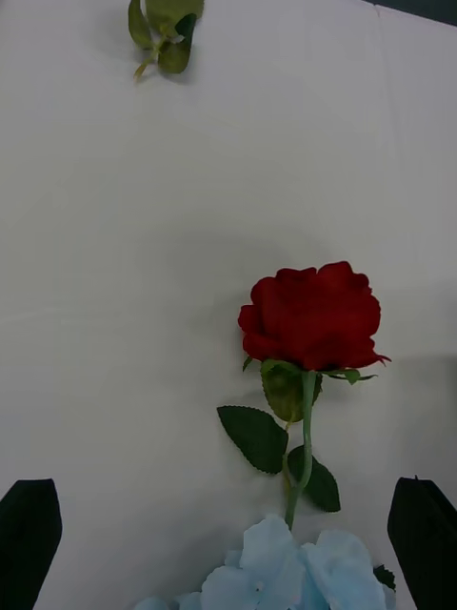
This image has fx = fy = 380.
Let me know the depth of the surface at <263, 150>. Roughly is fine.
29 cm
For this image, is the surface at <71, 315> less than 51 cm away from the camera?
yep
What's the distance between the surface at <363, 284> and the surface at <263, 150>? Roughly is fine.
14 cm
